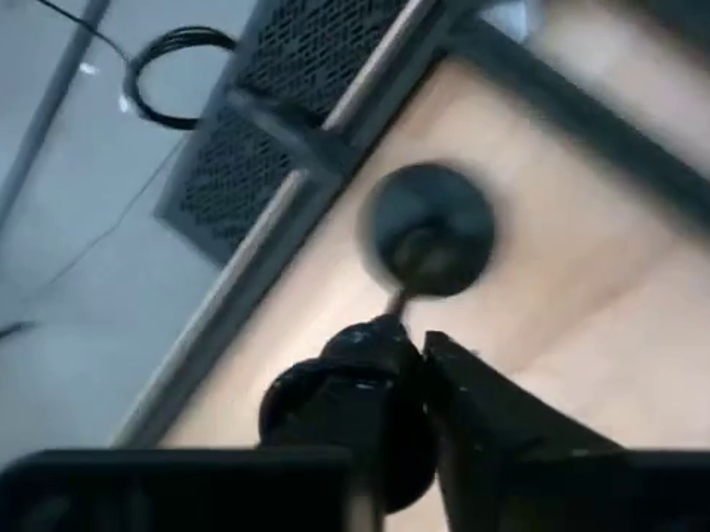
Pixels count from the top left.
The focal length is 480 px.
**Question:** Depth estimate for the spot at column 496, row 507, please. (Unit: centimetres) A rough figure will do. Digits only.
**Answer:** 6

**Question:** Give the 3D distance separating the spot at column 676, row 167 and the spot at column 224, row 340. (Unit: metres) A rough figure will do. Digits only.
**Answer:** 0.22

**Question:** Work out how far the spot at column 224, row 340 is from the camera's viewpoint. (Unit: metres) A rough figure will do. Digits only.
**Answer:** 0.25

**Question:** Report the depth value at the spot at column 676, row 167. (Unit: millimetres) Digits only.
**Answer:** 184

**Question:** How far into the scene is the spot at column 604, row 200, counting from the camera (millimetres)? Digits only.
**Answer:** 199

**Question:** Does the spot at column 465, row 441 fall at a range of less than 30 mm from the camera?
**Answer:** no

